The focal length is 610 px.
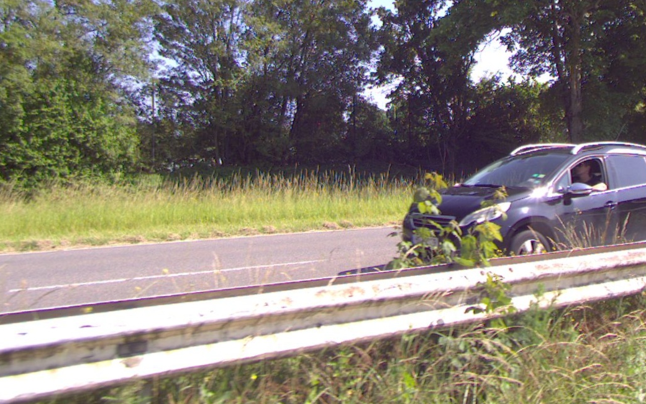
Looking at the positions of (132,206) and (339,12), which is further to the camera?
(339,12)

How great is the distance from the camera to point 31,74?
927 inches

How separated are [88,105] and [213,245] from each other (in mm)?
15411

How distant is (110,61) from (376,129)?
13.4 metres

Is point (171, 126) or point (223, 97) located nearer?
point (171, 126)

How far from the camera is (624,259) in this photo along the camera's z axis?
157 inches

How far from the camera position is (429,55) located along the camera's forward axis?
3074 centimetres

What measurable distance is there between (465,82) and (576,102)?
373 inches

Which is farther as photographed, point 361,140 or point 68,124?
point 361,140

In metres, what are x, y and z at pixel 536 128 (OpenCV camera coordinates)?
(13.15, -4.27, 36.37)

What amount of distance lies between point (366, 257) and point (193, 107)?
2127cm

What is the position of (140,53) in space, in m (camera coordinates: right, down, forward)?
(-7.36, -5.81, 25.09)

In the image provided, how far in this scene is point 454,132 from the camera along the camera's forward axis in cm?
3387

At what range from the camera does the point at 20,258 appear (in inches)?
391

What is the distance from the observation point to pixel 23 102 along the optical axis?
72.6 feet

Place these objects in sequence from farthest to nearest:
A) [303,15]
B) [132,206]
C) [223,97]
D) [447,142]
1. [447,142]
2. [223,97]
3. [303,15]
4. [132,206]

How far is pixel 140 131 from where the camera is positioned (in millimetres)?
26462

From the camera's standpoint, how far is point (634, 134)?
27676 millimetres

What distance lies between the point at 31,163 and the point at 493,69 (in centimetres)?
2596

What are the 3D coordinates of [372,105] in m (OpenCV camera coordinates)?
(2.41, -4.48, 29.21)

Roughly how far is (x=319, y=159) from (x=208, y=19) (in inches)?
315

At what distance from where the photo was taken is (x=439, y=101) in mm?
29997

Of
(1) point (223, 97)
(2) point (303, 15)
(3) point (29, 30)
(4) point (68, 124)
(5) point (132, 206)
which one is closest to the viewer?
(5) point (132, 206)
